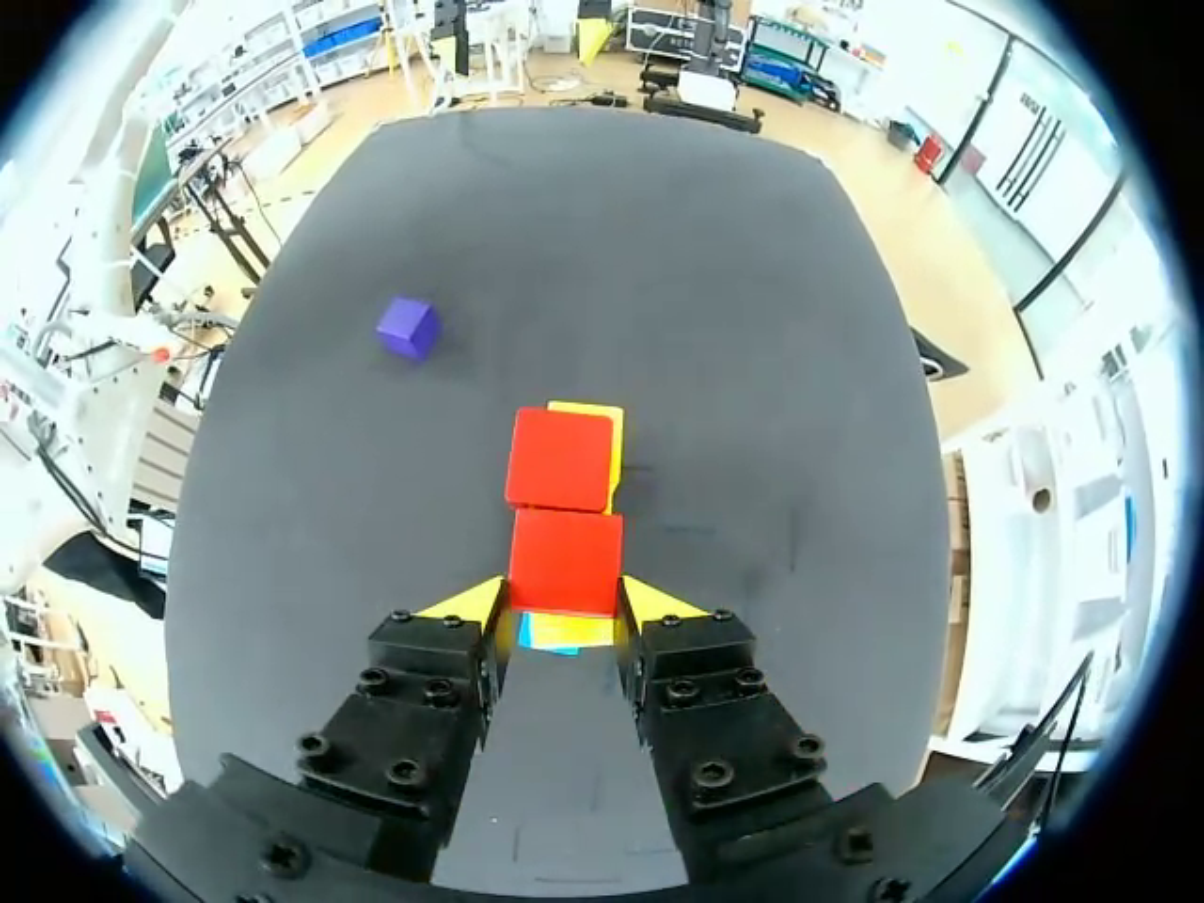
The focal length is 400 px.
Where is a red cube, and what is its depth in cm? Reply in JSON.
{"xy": [567, 554], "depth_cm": 11.4}
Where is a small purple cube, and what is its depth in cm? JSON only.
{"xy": [407, 328], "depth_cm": 23.9}
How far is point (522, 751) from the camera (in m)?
0.179
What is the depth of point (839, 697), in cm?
18.4
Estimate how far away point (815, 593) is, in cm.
21.1
